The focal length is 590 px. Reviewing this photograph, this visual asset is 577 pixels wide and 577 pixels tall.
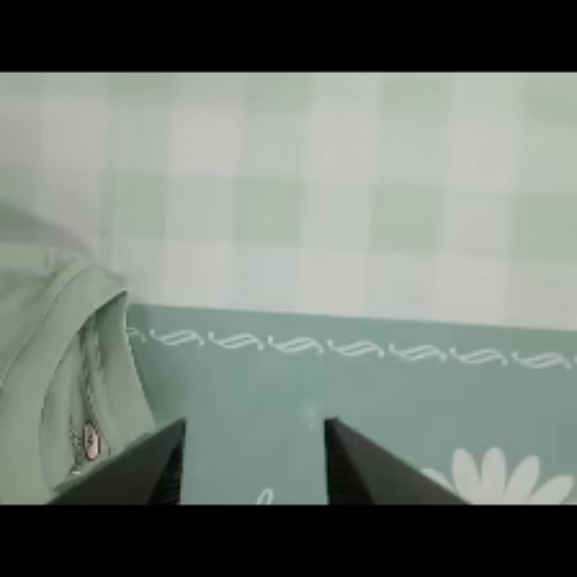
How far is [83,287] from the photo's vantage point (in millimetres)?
372

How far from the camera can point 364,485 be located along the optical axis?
0.151 meters

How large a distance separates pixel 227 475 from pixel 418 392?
127 millimetres

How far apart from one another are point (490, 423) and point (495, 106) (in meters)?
0.193

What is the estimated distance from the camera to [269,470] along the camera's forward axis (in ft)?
1.186

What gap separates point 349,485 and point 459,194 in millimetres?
253

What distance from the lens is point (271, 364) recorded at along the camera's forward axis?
36.5cm

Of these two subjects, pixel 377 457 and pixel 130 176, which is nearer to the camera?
pixel 377 457

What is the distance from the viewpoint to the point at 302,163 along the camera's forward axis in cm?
36.6

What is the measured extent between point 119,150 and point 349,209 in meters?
0.148

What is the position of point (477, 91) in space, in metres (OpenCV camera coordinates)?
(0.139, -0.140, 0.362)

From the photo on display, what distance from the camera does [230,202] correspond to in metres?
0.368

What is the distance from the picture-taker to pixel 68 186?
372 millimetres

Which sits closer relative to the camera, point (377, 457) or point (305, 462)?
point (377, 457)

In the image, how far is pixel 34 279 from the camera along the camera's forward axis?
37.4cm

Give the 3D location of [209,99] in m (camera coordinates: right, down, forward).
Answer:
(-0.025, -0.138, 0.368)

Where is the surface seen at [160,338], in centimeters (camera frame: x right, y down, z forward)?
(-5.6, 1.1, 36.9)

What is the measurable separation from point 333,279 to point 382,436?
101 mm

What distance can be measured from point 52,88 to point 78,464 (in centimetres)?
23.6

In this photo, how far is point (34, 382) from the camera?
372 mm
